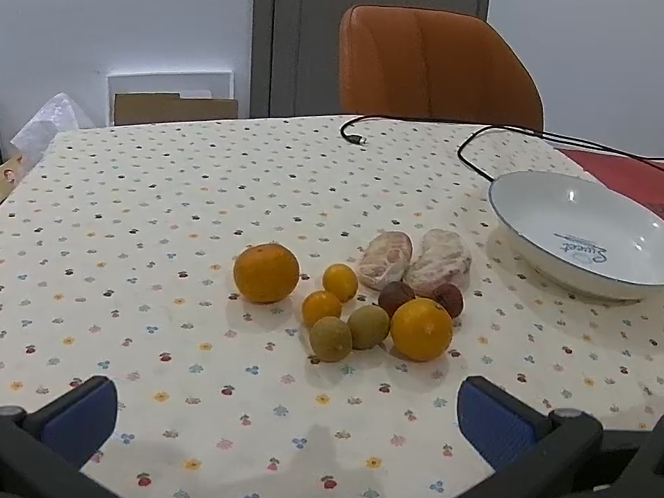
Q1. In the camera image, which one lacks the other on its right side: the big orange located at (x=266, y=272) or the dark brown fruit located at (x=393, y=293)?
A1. the dark brown fruit

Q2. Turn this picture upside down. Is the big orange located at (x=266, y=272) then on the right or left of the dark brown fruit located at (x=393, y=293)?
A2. right

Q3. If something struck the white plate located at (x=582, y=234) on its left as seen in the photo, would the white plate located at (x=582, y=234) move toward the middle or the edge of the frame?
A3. the edge

